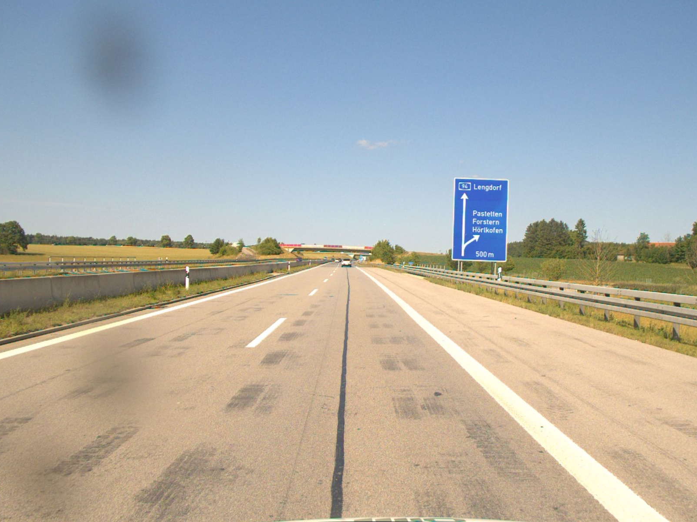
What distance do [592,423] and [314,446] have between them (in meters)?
2.80

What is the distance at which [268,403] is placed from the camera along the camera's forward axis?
25.2ft

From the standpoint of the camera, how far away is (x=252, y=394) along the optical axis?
8250 millimetres

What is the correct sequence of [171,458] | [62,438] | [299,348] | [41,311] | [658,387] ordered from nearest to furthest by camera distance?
[171,458], [62,438], [658,387], [299,348], [41,311]

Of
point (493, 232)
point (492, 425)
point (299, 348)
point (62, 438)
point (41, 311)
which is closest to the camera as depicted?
point (62, 438)

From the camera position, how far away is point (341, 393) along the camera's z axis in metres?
8.23

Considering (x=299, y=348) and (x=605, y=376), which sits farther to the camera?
(x=299, y=348)

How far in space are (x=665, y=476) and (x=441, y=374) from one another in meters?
4.70

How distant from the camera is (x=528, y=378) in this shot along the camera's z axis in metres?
9.31

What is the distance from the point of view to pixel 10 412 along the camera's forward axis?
23.8ft

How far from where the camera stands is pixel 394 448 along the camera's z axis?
235 inches

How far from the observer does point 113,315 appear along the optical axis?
19.3m

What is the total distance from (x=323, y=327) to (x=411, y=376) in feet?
22.8

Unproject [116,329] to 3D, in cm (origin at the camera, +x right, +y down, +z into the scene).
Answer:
(-516, 145, 1586)

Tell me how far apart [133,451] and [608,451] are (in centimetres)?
389

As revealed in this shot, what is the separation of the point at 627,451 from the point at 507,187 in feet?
149

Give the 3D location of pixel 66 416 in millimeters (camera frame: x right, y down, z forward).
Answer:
(-2750, 1451, 6977)

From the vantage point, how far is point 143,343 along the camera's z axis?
13211mm

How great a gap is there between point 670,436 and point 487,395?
91.7 inches

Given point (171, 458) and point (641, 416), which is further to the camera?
point (641, 416)

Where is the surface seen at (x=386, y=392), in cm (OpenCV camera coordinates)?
(45, 148, 831)

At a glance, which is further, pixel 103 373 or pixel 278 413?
pixel 103 373

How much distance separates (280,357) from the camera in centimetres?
1122
